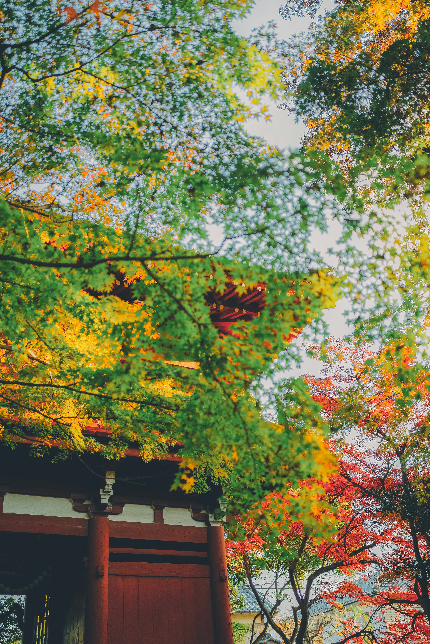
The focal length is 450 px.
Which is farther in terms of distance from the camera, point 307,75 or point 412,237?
point 307,75

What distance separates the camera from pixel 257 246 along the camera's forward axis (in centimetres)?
383

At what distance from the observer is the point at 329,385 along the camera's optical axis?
14.3m

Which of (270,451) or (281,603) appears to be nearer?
(270,451)

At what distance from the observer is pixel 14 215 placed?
3449 millimetres

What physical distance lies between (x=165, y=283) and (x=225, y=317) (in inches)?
245

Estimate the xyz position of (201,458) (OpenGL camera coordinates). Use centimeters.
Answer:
(-14, -144, -477)

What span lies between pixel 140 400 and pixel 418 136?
16.0ft

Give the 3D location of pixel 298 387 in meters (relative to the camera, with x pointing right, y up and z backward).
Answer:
(0.66, -0.52, -3.57)

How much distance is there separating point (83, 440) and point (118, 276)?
3.47m

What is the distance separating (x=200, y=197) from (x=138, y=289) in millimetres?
928

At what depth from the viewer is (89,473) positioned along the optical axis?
7.33 meters

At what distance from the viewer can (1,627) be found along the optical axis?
988 centimetres

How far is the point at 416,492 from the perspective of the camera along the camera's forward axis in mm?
11430

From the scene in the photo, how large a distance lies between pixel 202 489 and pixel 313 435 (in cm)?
479

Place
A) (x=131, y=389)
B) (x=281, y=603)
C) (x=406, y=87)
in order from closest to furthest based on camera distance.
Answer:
(x=131, y=389) < (x=406, y=87) < (x=281, y=603)

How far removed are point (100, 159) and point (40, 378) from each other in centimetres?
231

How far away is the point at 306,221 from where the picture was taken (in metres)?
3.80

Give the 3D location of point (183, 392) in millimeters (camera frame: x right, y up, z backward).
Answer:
(-399, -898, -5730)

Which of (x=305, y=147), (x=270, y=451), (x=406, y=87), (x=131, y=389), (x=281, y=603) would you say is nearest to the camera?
(x=270, y=451)

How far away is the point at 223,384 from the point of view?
3.40 meters

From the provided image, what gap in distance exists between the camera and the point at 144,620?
706cm

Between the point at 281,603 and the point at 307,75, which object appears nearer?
the point at 307,75
